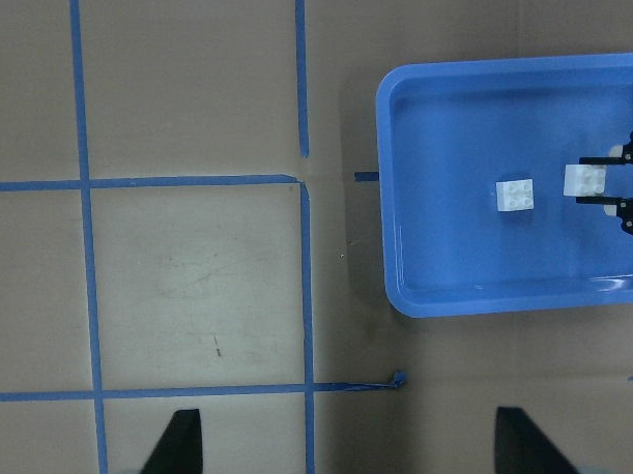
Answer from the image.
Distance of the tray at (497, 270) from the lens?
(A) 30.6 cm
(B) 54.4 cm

(B) 54.4 cm

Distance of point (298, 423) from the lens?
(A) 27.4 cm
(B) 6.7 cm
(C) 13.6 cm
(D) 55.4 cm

(D) 55.4 cm

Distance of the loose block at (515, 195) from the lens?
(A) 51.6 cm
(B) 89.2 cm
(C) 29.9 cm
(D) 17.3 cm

(A) 51.6 cm

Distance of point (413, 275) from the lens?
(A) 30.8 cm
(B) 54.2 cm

(B) 54.2 cm

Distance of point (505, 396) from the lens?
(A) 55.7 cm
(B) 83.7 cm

(A) 55.7 cm

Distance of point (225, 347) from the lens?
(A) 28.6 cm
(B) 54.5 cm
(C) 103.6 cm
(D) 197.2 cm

(B) 54.5 cm

